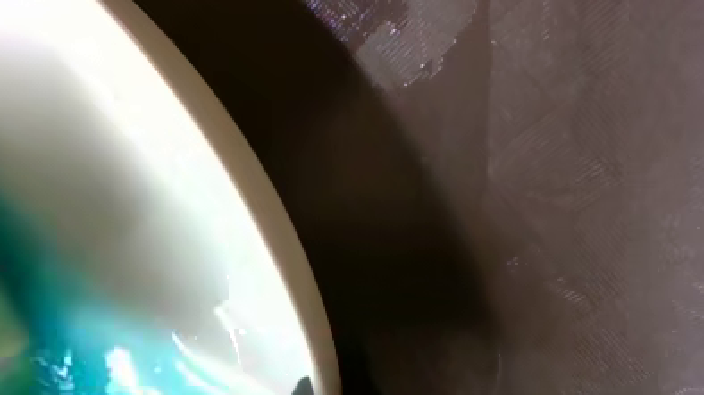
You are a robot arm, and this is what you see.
[request] Looking at this photo, what's the depth of the surface at column 231, row 0? A rough figure will do.
[reply] Approx. 8 cm.
[request] What distance is the surface at column 97, row 179 from the camera at? A rough figure will do.
[reply] Approx. 10 cm.
[request] I want to know how far the surface at column 368, row 315 is from the surface at column 472, row 77. A rough figure will do.
[reply] Approx. 4 cm.
[request] Which object, the surface at column 188, row 88 or the surface at column 179, row 342, has more distance to the camera?
[reply] The surface at column 179, row 342.
[request] I'd like the distance from the camera to the surface at column 368, row 315. A rough figure will do.
[reply] Approx. 9 cm.
[request] What's the as-the-crow-flies distance from the surface at column 231, row 0 to the surface at column 97, row 179? A rough figure will do.
[reply] Approx. 4 cm.
